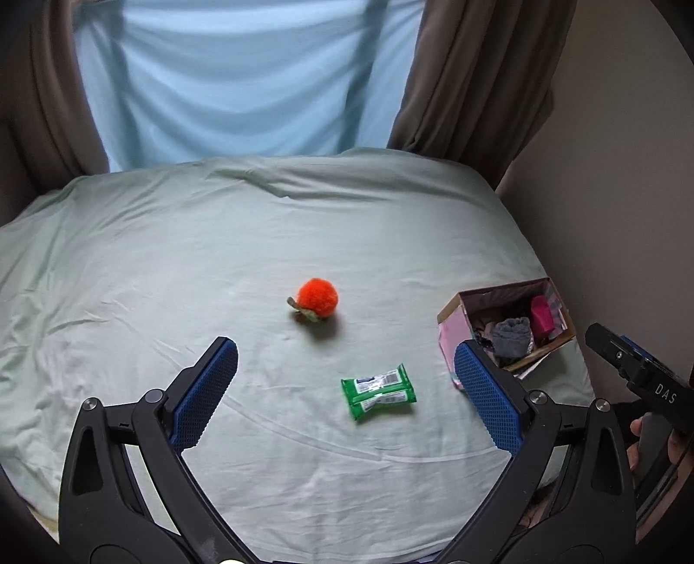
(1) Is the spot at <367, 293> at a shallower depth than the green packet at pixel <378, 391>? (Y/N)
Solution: N.
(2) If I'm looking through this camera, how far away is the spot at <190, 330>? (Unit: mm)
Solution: 423
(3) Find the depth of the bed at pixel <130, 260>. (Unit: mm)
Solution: 468
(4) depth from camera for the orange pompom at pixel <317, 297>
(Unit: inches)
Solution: 17.7
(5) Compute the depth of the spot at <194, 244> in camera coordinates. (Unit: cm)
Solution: 53.1
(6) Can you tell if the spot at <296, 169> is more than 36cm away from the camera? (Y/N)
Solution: Y.
